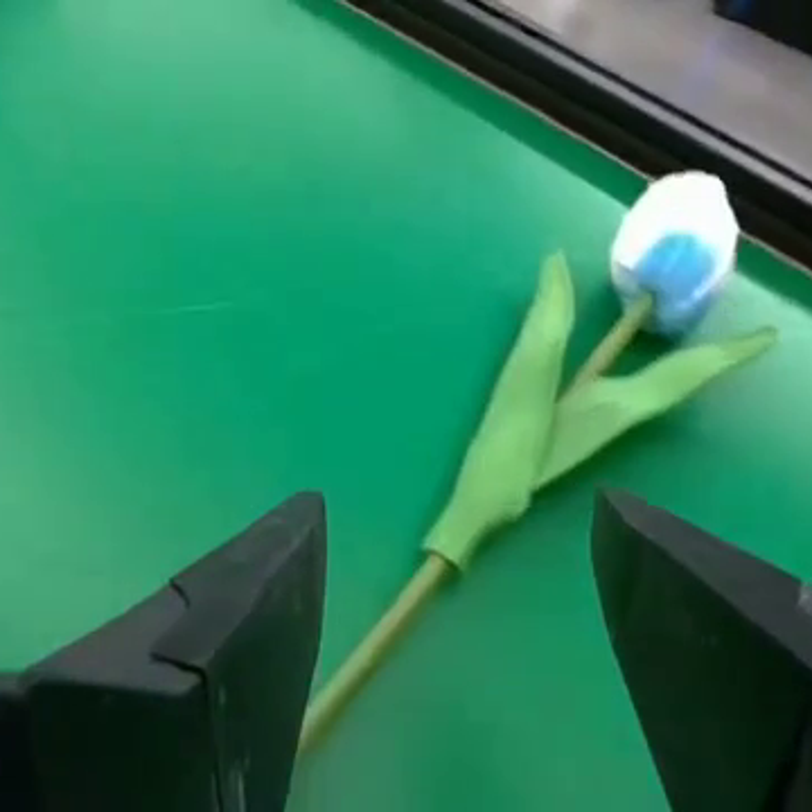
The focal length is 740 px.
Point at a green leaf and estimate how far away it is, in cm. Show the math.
Position in the image: (501, 454)
Opposite edges: (489, 402), (549, 428)
Apparent span = sqrt((549 - 489)^2 + (428 - 402)^2) = 65 px
Physical span: about 1.5 cm
Depth = focal length * physical span / apparent span = 740 * 1.5 / 65 = 17.1 cm
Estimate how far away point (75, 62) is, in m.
0.255
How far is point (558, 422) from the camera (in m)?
0.173
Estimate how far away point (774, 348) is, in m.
0.214
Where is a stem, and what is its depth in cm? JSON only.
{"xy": [362, 662], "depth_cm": 14.0}
